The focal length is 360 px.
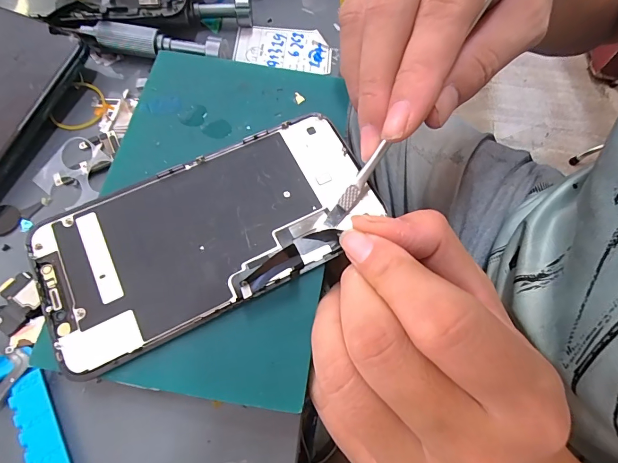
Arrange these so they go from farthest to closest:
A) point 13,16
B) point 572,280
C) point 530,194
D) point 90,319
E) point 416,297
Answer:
point 530,194, point 572,280, point 13,16, point 90,319, point 416,297

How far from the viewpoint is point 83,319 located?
144 mm

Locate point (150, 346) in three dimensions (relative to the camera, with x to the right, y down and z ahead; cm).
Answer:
(-6.1, 4.4, 14.1)

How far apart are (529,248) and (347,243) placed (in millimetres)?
245

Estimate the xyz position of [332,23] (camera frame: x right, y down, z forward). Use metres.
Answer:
(0.016, -0.136, 0.237)

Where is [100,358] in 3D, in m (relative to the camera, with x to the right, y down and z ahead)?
(-0.079, 0.048, 0.139)

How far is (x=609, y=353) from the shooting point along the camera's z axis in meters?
0.211

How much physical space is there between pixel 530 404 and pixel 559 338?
7.22 inches

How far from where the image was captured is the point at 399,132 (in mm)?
144

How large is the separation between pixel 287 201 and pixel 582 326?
0.695 feet

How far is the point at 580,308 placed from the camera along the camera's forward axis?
0.793 ft

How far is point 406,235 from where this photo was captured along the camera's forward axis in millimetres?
141

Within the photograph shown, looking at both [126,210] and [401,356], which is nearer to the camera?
[401,356]

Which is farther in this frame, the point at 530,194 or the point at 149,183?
the point at 530,194

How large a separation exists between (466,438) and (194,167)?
0.151m

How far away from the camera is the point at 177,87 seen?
19.1cm

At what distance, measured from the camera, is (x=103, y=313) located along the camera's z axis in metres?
0.145

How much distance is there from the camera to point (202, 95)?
0.190 meters

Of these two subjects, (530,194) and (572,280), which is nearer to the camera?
(572,280)

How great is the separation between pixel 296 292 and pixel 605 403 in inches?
7.94

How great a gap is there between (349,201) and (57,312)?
5.05 inches

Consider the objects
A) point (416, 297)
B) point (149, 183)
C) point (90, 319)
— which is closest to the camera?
point (416, 297)

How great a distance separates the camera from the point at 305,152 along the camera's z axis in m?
0.177
